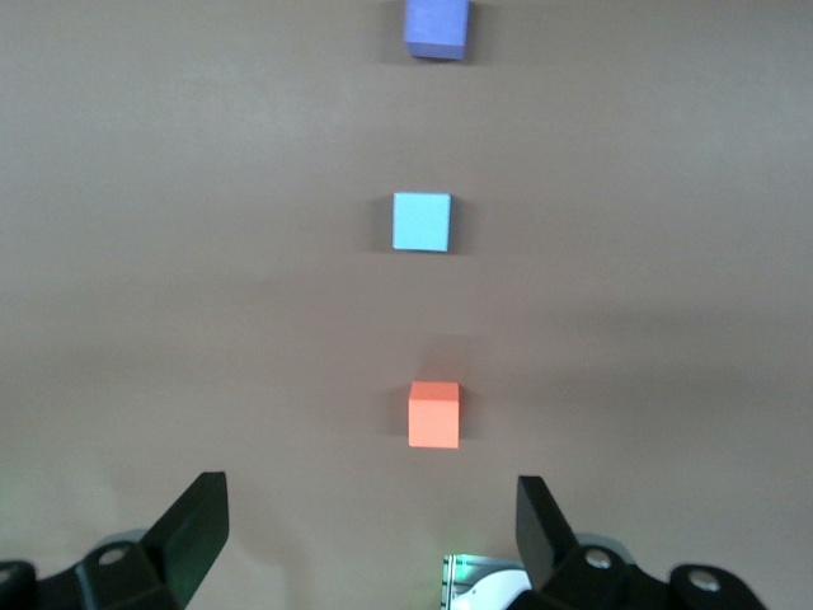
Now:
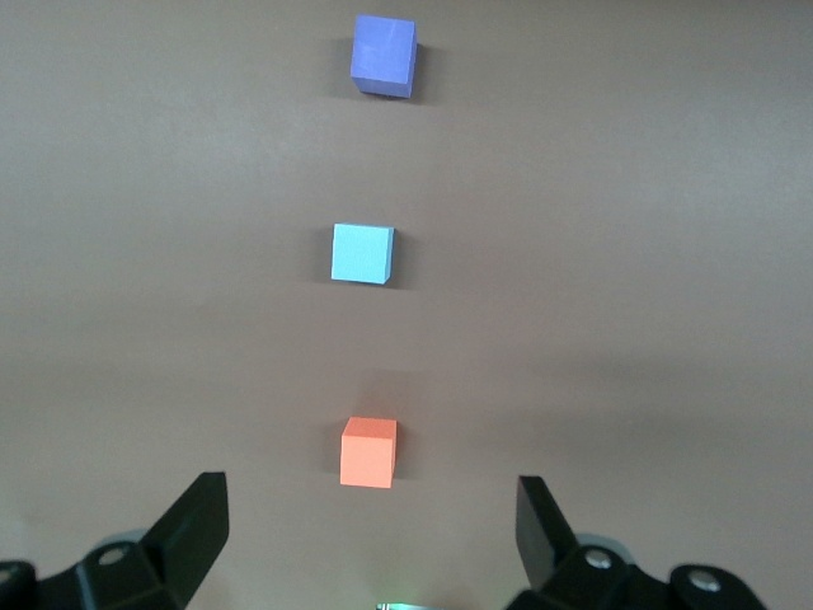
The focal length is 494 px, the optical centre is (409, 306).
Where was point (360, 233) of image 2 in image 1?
[419, 201]
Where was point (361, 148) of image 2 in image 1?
[414, 114]
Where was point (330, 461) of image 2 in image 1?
[399, 425]
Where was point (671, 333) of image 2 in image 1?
[734, 285]
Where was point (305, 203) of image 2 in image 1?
[361, 175]
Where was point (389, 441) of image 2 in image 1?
[454, 404]
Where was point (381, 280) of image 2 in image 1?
[443, 247]
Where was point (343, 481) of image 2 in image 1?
[412, 443]
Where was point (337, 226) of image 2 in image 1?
[397, 196]
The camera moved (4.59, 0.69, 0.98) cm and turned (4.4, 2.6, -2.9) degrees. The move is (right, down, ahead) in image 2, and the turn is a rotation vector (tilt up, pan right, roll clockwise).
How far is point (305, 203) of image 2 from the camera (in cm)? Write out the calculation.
Match in image 1: (361, 175)
Lens distortion: small
Corrected for the turn = (361, 175) rotated by (-4.4, -2.6, 2.9) degrees = (345, 212)
Parallax in x = 345 - 305 = 40 px
Pixels from centre = 345 - 409 = -64 px
Depth = (focal length · move right - pixels from centre · move ahead) / parallax = (494 · 4.59 - (-64) · 0.98) / 40 = (2267.46 - (-62.72)) / 40 = 2330.18 / 40 = 58.3 cm
